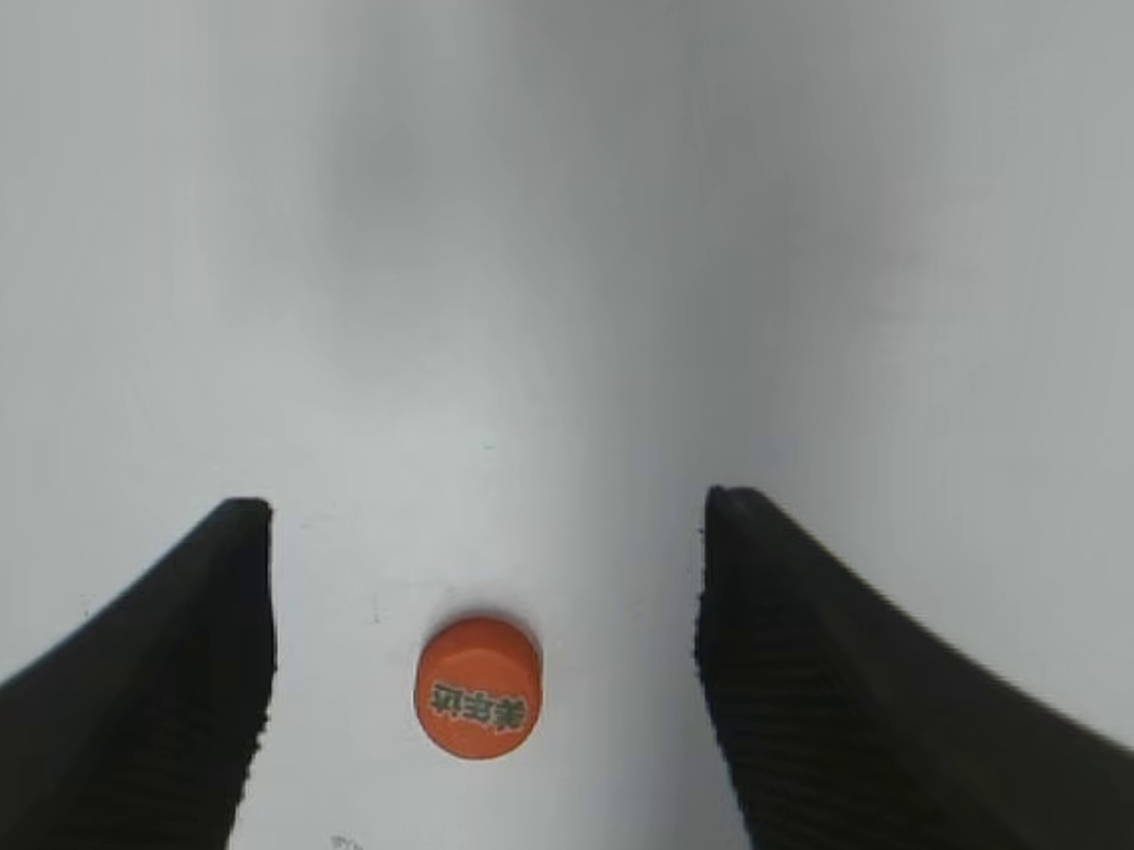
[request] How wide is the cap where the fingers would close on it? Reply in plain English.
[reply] To fit around the cap, the fingers should spread 2.8 cm.
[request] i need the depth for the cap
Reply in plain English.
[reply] Looking through the camera, the cap is about 21.6 cm away.
